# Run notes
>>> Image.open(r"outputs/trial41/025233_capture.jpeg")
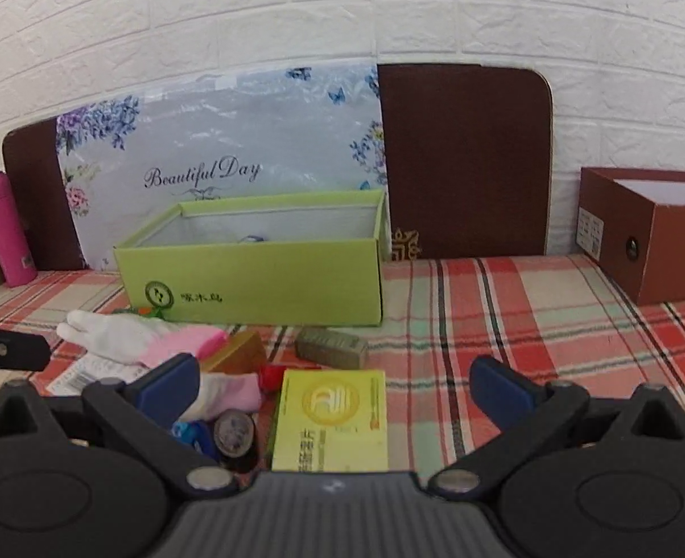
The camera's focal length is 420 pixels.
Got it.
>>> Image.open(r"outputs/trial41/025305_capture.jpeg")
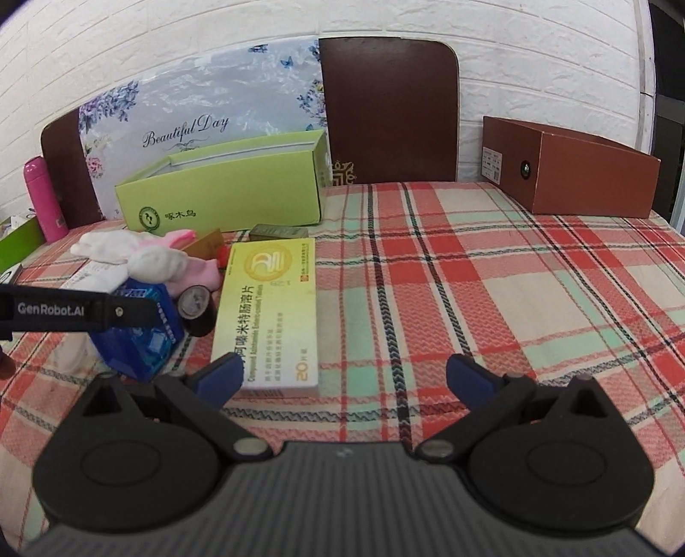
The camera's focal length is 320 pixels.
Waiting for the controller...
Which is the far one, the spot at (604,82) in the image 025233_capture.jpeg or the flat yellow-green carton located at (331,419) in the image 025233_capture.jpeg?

spot at (604,82) in the image 025233_capture.jpeg

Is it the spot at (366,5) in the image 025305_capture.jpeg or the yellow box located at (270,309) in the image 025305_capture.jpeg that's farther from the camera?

spot at (366,5) in the image 025305_capture.jpeg

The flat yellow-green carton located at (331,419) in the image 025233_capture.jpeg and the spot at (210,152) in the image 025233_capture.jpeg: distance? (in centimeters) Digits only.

39.4

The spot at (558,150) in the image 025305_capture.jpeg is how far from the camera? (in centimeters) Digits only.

30.7

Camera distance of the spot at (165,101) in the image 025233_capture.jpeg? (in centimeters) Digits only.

48.5

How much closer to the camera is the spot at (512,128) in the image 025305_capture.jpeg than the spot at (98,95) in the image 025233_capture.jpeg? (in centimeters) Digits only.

14.3

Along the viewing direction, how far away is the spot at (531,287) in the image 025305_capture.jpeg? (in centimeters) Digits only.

25.2

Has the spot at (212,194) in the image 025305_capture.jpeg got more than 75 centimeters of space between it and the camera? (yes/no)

No

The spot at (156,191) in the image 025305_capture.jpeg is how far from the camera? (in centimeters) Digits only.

34.2

